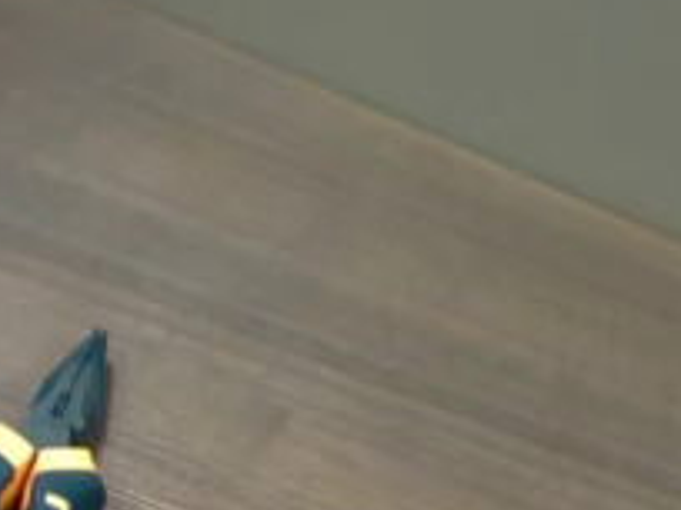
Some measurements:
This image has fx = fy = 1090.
Query: Find the depth of point (288, 468). In cm, please.
Result: Approx. 36.4 cm
Query: What's the camera depth reading for point (1, 201) in cm?
Result: Approx. 45.0 cm
Query: What is the distance between the camera and point (492, 65) in cm?
Result: Approx. 61.3 cm
Query: What depth does the camera see point (158, 8) at in cm?
Result: Approx. 66.4 cm
